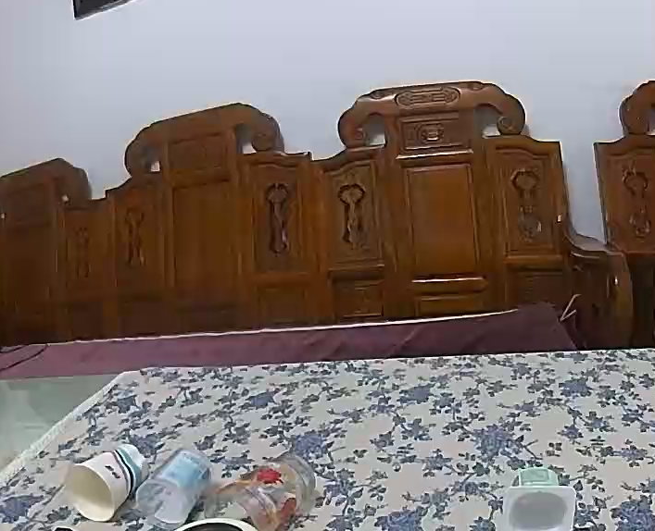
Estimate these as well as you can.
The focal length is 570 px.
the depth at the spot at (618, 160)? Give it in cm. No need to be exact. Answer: ~146 centimeters.
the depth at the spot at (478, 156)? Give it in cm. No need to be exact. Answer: ~155 centimeters.
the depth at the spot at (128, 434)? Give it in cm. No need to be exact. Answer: ~76 centimeters.
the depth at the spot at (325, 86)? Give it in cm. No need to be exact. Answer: ~166 centimeters.
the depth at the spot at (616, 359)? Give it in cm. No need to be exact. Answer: ~82 centimeters.
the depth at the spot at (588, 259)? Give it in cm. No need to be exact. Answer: ~118 centimeters.
